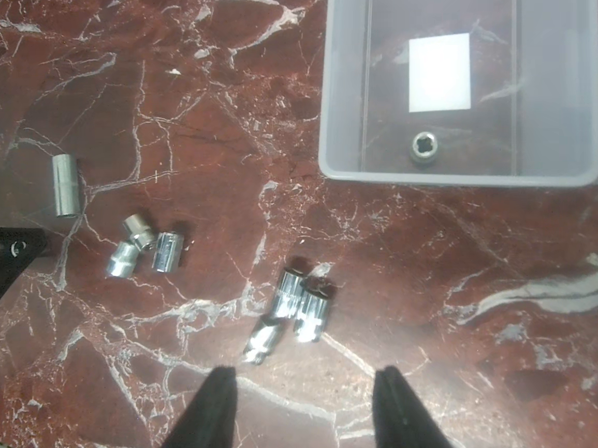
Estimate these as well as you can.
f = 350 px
Nudging the short socket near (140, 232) sideways with fingers on its left side in the camera's view: toward the gripper or away from the gripper?
toward the gripper
For the longest reach from an image edge to the short socket, should the arm enter from the left or right edge?
right
